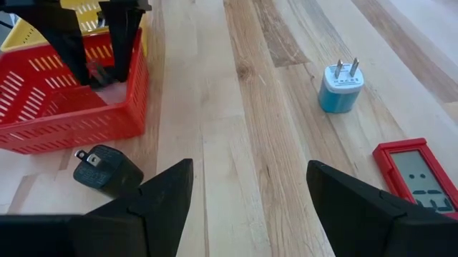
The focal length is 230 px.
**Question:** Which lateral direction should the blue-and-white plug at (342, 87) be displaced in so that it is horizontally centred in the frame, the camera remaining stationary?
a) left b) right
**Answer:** a)

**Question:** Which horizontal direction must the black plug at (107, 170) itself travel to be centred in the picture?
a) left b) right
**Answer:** b)

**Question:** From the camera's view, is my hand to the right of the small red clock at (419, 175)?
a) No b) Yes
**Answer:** a)

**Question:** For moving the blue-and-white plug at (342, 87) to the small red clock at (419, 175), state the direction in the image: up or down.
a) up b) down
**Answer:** b)

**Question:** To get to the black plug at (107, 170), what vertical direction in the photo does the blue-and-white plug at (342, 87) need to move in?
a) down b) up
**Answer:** a)

